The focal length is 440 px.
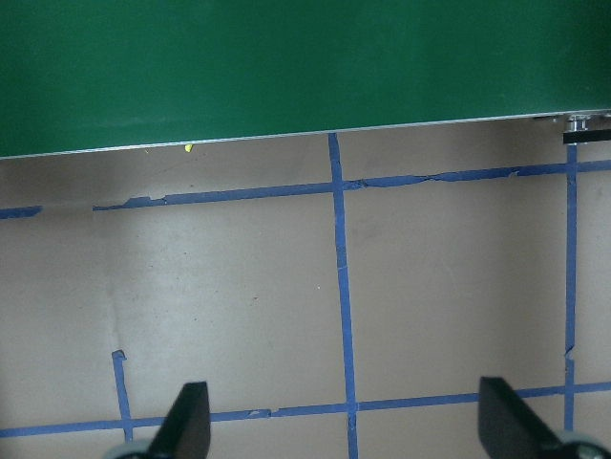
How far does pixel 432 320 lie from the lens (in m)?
0.47

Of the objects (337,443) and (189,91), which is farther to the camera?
(337,443)

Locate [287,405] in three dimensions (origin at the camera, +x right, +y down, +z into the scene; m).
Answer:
(-0.024, 0.194, 0.483)

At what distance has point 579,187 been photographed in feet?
1.48

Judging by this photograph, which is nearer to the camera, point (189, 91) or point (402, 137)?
point (189, 91)

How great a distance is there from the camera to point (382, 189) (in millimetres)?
450

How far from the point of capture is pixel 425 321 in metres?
0.47

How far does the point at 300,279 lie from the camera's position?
18.23 inches

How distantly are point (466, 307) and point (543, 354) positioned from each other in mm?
102

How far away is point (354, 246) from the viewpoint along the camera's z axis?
0.46 meters

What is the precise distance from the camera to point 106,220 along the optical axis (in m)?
0.45

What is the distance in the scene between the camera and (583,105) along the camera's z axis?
36.8cm

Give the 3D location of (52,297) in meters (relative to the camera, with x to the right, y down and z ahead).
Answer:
(-0.270, 0.073, 0.464)

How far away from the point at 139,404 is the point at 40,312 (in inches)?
5.70

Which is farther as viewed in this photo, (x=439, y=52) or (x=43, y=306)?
(x=43, y=306)

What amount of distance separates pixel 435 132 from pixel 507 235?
131mm

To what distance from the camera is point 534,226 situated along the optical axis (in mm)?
457

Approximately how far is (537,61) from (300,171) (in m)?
0.23

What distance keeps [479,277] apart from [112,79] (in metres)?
0.40

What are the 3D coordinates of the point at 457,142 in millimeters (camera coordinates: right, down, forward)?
(149, -86, 444)
